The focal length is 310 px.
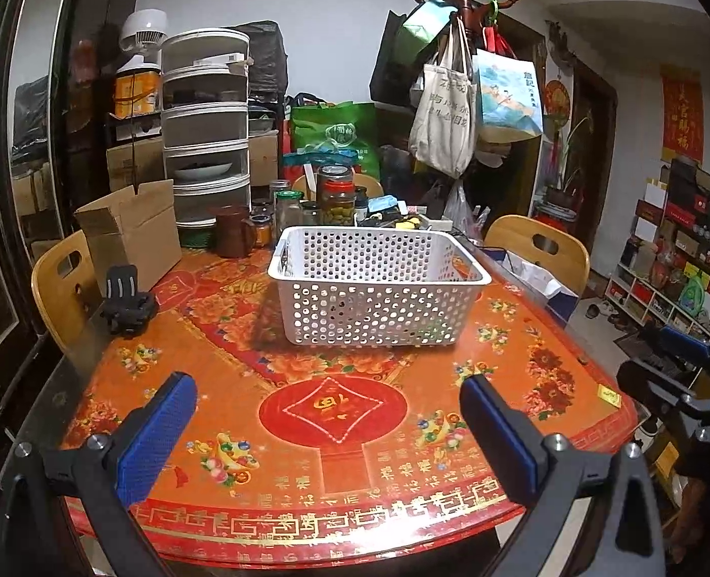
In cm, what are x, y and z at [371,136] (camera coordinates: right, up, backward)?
(8.5, 67.1, -126.6)

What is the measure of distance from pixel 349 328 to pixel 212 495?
273 mm

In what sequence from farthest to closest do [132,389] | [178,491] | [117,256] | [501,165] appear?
1. [501,165]
2. [117,256]
3. [132,389]
4. [178,491]

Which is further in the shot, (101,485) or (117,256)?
(117,256)

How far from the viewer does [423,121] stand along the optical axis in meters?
0.972

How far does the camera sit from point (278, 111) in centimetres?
106.8

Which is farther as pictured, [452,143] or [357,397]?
[452,143]

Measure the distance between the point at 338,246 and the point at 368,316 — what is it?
0.670 feet

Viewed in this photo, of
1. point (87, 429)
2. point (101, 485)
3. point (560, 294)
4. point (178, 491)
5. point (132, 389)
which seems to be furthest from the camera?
point (560, 294)

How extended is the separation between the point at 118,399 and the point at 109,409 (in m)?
0.020

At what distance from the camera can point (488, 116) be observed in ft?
2.787

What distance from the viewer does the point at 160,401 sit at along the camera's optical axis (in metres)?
0.080

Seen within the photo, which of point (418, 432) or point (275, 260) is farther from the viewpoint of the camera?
point (275, 260)

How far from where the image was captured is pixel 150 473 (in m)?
0.064

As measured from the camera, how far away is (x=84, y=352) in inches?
14.07

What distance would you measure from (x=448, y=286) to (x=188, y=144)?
657 mm

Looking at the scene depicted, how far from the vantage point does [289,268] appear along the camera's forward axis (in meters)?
0.523

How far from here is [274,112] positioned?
1043mm

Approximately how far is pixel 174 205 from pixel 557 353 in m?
0.911

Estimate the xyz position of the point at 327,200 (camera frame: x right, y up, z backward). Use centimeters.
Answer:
(-7.3, 24.2, -82.6)

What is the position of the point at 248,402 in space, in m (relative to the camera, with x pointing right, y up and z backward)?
(-0.129, -0.141, -0.347)

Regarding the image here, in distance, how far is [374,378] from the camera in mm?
407

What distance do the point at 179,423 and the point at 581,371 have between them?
568 millimetres
